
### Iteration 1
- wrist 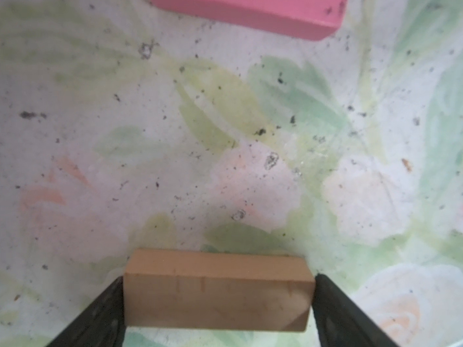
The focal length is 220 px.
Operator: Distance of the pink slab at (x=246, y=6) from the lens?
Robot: 6.3 centimeters
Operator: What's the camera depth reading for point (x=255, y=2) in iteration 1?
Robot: 6.3 centimeters

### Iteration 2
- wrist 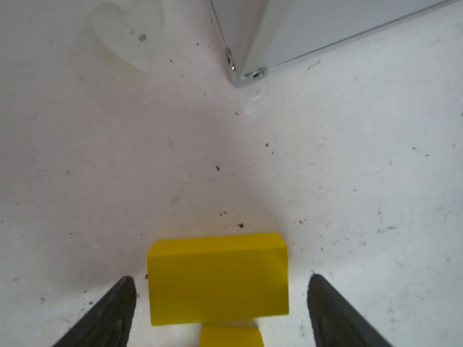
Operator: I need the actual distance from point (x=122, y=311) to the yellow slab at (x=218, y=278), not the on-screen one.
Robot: 3.8 centimeters
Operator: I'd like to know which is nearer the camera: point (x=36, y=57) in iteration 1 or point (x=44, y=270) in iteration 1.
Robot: point (x=36, y=57) in iteration 1
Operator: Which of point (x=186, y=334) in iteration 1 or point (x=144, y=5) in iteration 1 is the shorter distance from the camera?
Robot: point (x=144, y=5) in iteration 1
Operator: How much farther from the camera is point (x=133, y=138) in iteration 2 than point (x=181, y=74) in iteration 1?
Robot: 2.3 centimeters
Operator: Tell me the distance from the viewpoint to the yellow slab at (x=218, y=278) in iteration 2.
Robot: 9.6 centimeters
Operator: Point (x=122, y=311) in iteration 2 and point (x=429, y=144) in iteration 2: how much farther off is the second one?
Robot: 3.2 centimeters
